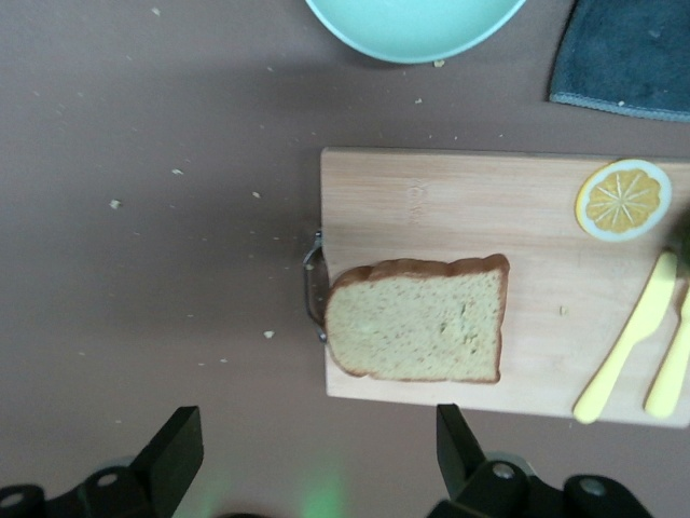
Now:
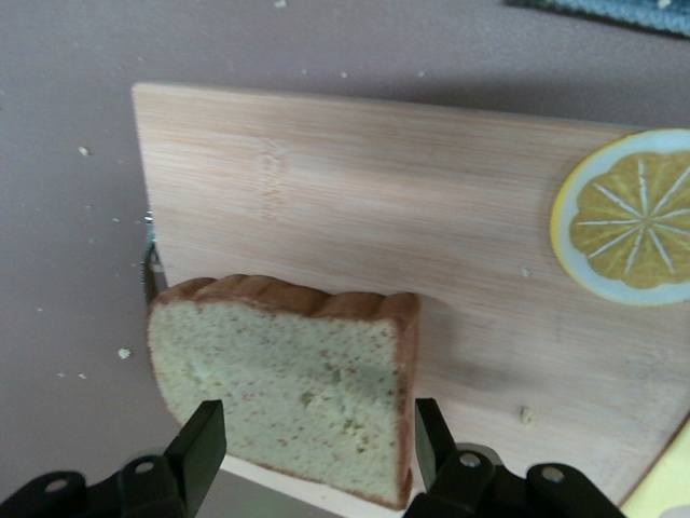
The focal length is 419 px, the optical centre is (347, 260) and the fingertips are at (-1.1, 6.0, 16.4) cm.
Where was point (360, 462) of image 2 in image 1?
[473, 359]
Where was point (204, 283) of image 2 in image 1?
[367, 269]
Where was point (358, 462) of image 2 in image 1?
[471, 359]
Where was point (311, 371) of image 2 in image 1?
[446, 309]
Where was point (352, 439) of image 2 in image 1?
[468, 346]
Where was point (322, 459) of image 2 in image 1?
[447, 363]
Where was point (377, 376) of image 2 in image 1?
[488, 303]
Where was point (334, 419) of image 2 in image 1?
[458, 336]
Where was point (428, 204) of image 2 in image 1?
[511, 205]
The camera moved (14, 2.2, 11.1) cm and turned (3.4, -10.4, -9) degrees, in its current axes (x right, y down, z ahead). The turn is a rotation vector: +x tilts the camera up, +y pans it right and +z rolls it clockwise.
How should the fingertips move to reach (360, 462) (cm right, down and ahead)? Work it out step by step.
In image 1: (473, 359)
Lens distortion: small
Corrected for the turn = (473, 359) rotated by (-3.4, 10.4, 9) degrees = (543, 421)
Shift in x = 543 - 360 = 183 px
Pixels from centre = 543 - 347 = 196 px
Depth = (focal length * move right - pixels from centre * move ahead) / shift = (419 * 14 - 196 * 11.1) / 183 = (5866 - 2175.6) / 183 = 3690.4 / 183 = 20.2 cm
Right of the camera = (x - centre x) * depth / focal length = (360 - 347) * 20.2 / 419 = 0.6 cm
Down from the camera = (y - centre y) * depth / focal length = (462 - 260) * 20.2 / 419 = 9.7 cm
Offset = (right, down, depth) - fingertips = (0.6, 9.7, 20.2) - (-1.1, 6.0, 16.4) = (1.7, 3.7, 3.8) cm
Between the fingers? no
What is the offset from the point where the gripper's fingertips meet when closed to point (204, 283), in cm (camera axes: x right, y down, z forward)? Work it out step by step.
In image 1: (367, 269)
Lens distortion: small
Corrected for the turn = (367, 269) rotated by (-3.4, 10.4, 9) degrees = (441, 304)
Shift in x = 441 - 204 = 237 px
Pixels from centre = 441 - 347 = 94 px
Depth = (focal length * move right - pixels from centre * move ahead) / shift = (419 * 14 - 94 * 11.1) / 237 = (5866 - 1043.4) / 237 = 4822.6 / 237 = 20.3 cm
Right of the camera = (x - centre x) * depth / focal length = (204 - 347) * 20.3 / 419 = -6.9 cm
Down from the camera = (y - centre y) * depth / focal length = (283 - 260) * 20.3 / 419 = 1.1 cm
Offset = (right, down, depth) - fingertips = (-6.9, 1.1, 20.3) - (-1.1, 6.0, 16.4) = (-5.8, -4.9, 3.9) cm
Between the fingers? no
